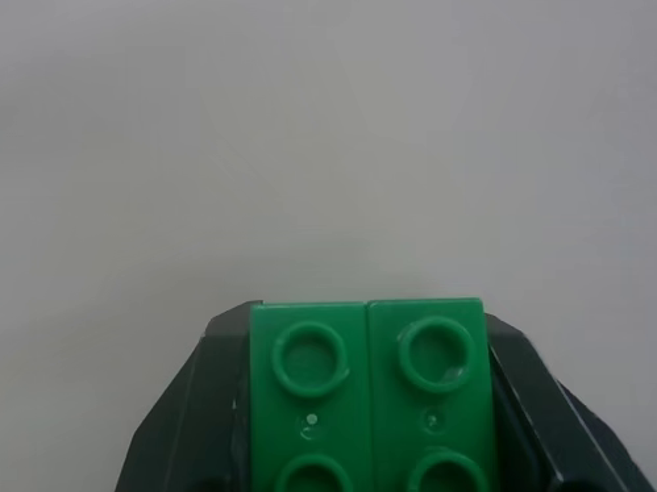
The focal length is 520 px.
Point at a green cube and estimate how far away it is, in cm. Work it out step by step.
Position in the image: (311, 417)
Edge pixels: (252, 432), (370, 428)
Apparent size = √((370 - 252)² + (432 - 428)²) = 118 px
Physical size ≈ 1.6 cm
Depth = focal length · physical size / apparent size = 520 · 1.6 / 118 = 7.1 cm
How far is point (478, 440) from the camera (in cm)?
6.8
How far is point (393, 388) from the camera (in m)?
0.07
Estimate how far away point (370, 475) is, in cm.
6.7
